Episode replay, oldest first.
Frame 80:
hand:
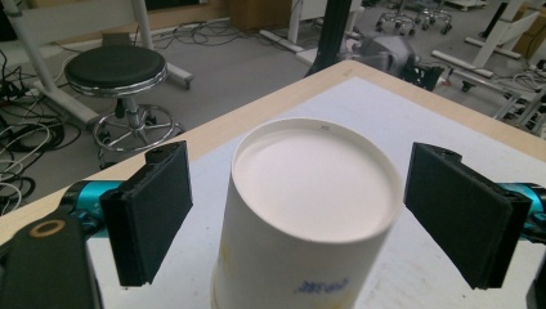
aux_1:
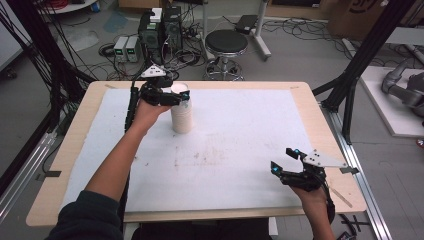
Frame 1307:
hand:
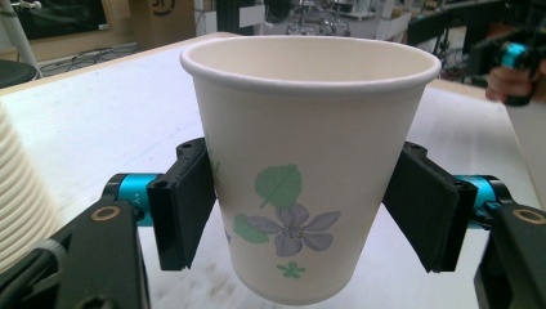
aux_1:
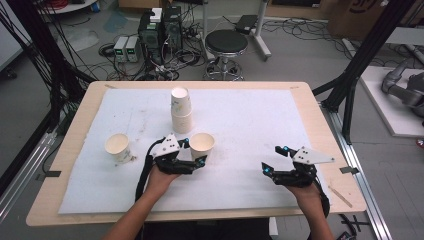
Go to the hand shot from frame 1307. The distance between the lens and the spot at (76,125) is 263 mm.
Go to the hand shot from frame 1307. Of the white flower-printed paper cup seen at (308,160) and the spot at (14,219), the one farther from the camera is the spot at (14,219).
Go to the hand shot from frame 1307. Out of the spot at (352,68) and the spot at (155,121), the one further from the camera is the spot at (155,121).
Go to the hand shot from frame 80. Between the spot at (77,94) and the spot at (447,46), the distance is 3023 mm.
